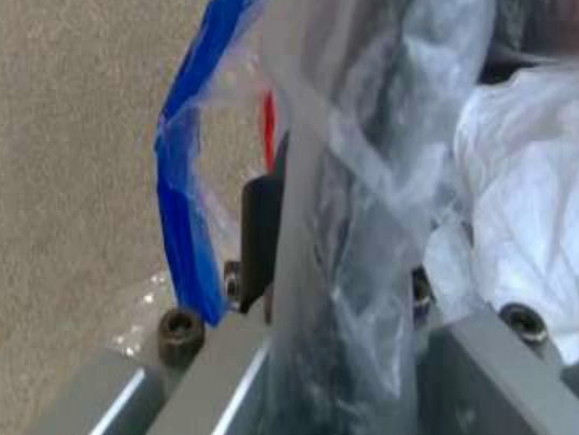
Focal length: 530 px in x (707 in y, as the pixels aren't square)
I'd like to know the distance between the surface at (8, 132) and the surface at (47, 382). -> 15 cm
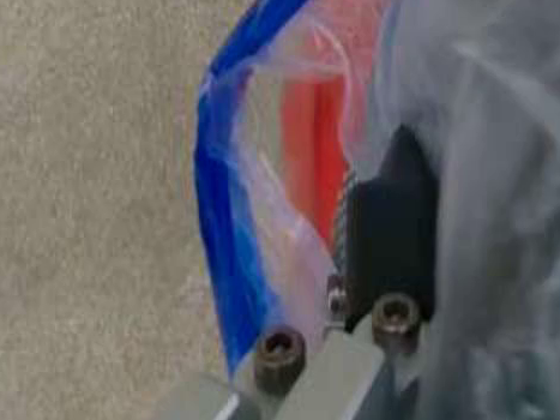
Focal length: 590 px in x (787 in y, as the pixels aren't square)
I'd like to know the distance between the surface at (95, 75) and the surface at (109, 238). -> 8 cm
